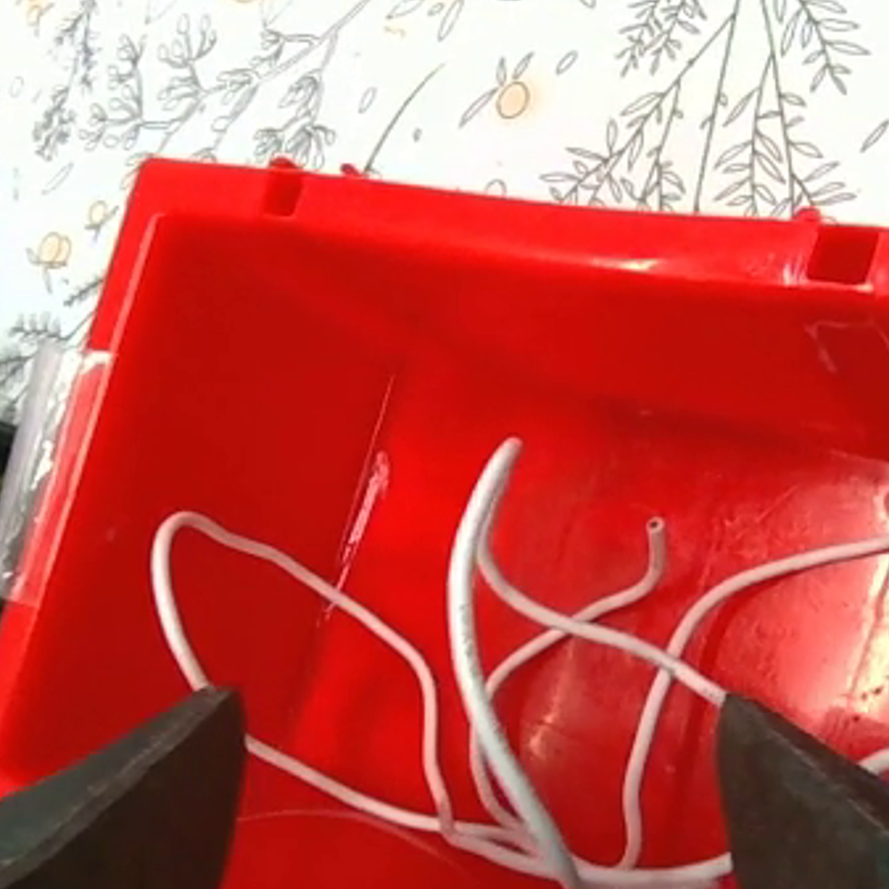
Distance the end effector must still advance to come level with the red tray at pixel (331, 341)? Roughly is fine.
Close to 9cm.
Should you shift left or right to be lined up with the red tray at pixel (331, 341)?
Left, judging by the image.
